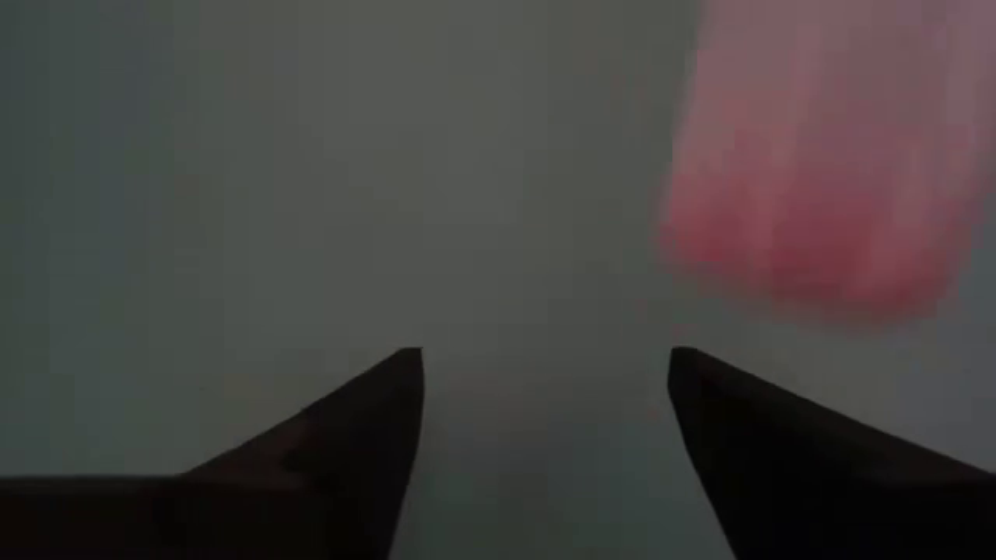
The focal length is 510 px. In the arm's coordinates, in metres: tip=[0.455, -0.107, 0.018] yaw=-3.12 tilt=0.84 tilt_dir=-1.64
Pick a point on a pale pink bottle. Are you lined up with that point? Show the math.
Pale pink bottle: pixel (834, 153)
Going straight down, the gripper lands at: (534, 398)
Gap right in the picture ≈ 0.104 m
Gap up in the picture ≈ 0.084 m
Picture right, in the arm's axes = (cos(yaw), sin(yaw)) = (cos(-3.12), sin(-3.12)) = (-1.000, -0.022)
Picture up, in the arm's axes = (-sin(yaw), cos(yaw)) = (0.022, -1.000)
Move = gap right · picture right + gap up · picture up = 0.104 · (-1.000, -0.022) + 0.084 · (0.022, -1.000) = (-0.102, -0.086) m
Target = tip + move = (0.455, -0.107) + (-0.102, -0.086) = (0.353, -0.193) m
Distance to move = √((-0.102)² + (-0.086)²) = 0.133 m
Lined up (within 0.02 m)? 0.133 ≥ 0.02, so no
